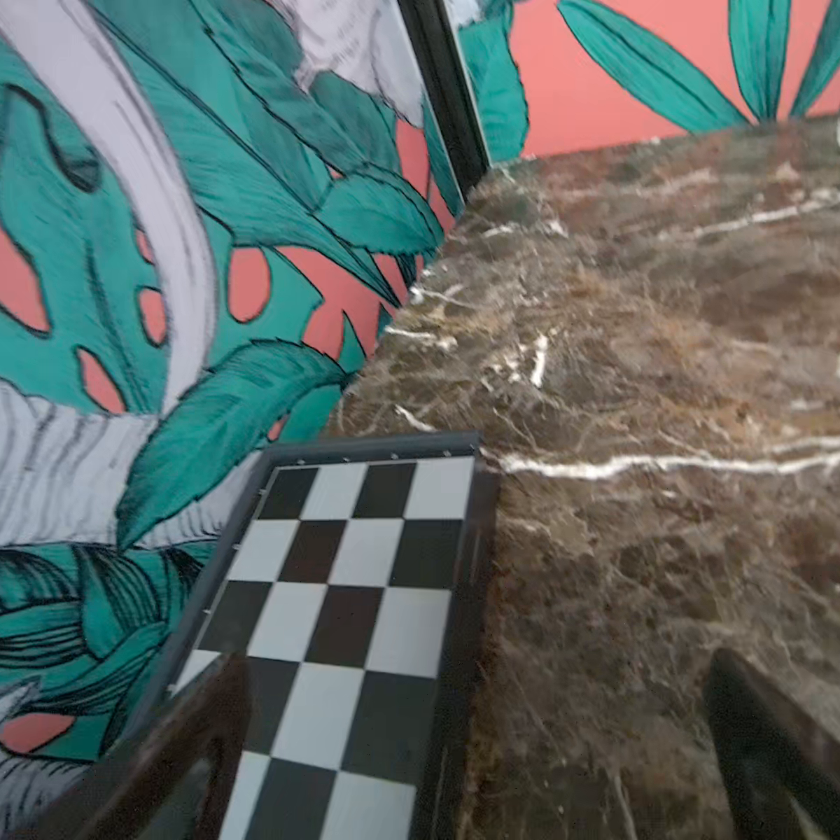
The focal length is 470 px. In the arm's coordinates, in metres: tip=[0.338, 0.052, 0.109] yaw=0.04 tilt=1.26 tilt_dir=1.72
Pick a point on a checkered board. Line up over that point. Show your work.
Checkered board: at (343, 605)
Where the gripper would land: (555, 771)
Offset right in the image ~ -0.071 m
Offset up in the image ~ 0.048 m
Image right, in the arm's axes = (cos(yaw), sin(yaw)) = (cos(0.04), sin(0.04)) = (0.999, 0.040)
Image up, in the arm's axes = (-sin(yaw), cos(yaw)) = (-0.040, 0.999)
Move = offset right * image right + offset up * image up = -0.071 * (0.999, 0.040) + 0.048 * (-0.040, 0.999) = (-0.073, 0.045) m
New position = tip + move = (0.338, 0.052) + (-0.073, 0.045) = (0.265, 0.097) m
Length of the move = sqrt((-0.073)**2 + 0.045**2) = 0.086 m
Lined up before the move (within 0.02 m)? 0.086 >= 0.02, so no
